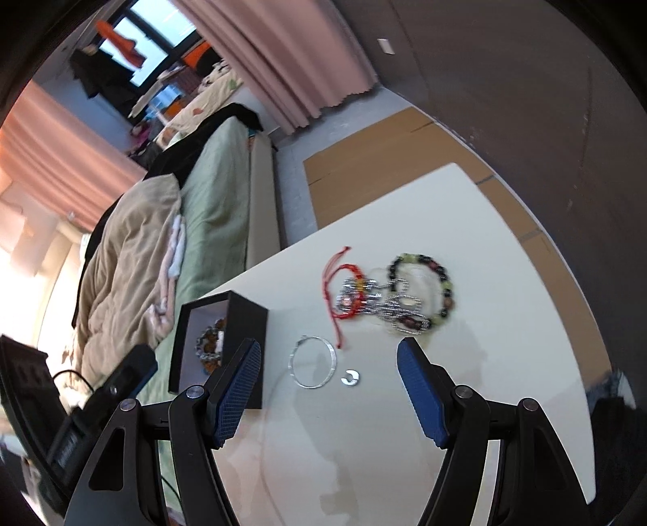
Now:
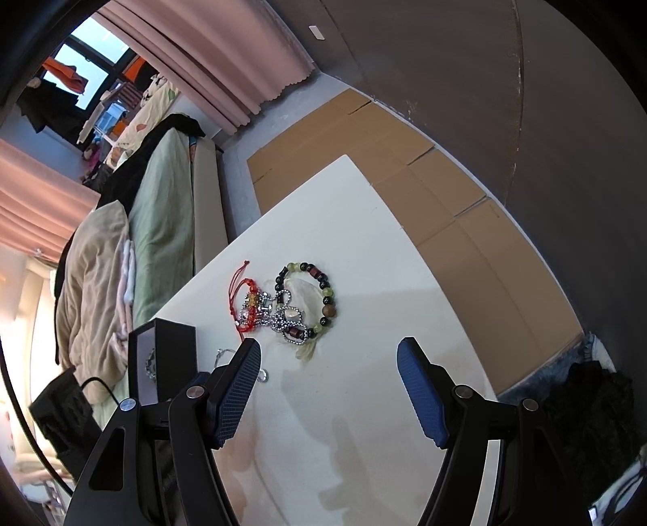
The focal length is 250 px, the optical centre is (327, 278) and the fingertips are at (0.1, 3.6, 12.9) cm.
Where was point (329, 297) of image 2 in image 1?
[449, 290]
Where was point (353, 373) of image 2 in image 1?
[467, 366]
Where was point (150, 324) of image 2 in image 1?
[215, 298]
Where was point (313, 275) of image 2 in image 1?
[432, 267]
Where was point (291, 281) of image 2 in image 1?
[407, 270]
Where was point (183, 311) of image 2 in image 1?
[252, 292]
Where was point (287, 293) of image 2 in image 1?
[403, 281]
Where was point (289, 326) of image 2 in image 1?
[404, 314]
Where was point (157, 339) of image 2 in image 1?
[229, 313]
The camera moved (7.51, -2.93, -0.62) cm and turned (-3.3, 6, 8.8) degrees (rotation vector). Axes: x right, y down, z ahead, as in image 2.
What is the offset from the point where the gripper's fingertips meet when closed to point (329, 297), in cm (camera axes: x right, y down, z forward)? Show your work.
Same point in image 1: (449, 290)
Lens distortion: too large to triangulate
Estimated depth ~ 19.5 cm
Right of the camera = (x - centre x) * depth / focal length = (329 - 327) * 19.5 / 250 = 0.2 cm
Down from the camera = (y - centre y) * depth / focal length = (297 - 278) * 19.5 / 250 = 1.5 cm
From the fingertips = (right, down, depth) - fingertips = (0.2, 1.5, 19.5) - (0.1, 3.6, 12.9) = (0.1, -2.1, 6.6) cm
Between the fingers? no
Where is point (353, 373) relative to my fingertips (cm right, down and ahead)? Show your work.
Same point in image 1: (467, 366)
Lens distortion: too large to triangulate
Estimated depth ~ 17.3 cm
Right of the camera ~ 1.9 cm
Down from the camera ~ 6.9 cm
From the fingertips = (right, down, depth) - fingertips = (1.9, 6.9, 17.3) - (0.1, 3.6, 12.9) = (1.8, 3.3, 4.4) cm
Between the fingers? no
